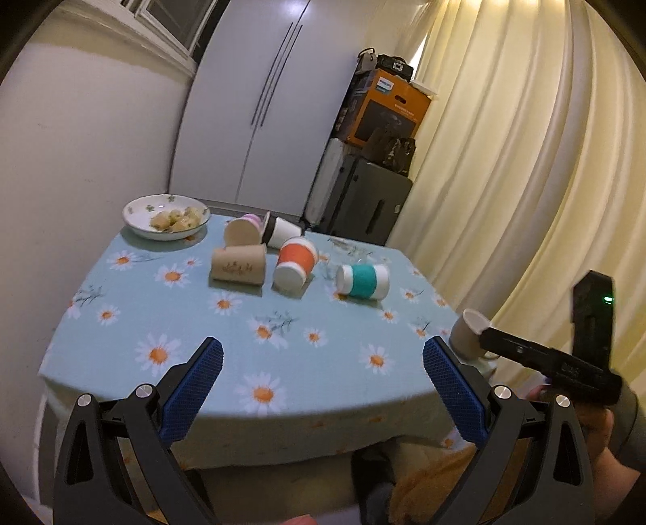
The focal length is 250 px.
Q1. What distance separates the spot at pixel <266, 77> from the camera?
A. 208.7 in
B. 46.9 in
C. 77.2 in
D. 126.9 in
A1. B. 46.9 in

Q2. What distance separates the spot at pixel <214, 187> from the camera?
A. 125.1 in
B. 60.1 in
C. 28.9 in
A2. B. 60.1 in

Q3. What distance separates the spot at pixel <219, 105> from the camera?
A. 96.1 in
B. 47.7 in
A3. B. 47.7 in

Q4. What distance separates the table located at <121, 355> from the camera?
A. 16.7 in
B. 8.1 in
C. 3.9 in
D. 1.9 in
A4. B. 8.1 in

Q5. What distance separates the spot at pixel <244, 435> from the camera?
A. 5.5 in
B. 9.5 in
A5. B. 9.5 in

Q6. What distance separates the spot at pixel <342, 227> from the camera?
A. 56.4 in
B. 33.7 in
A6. A. 56.4 in

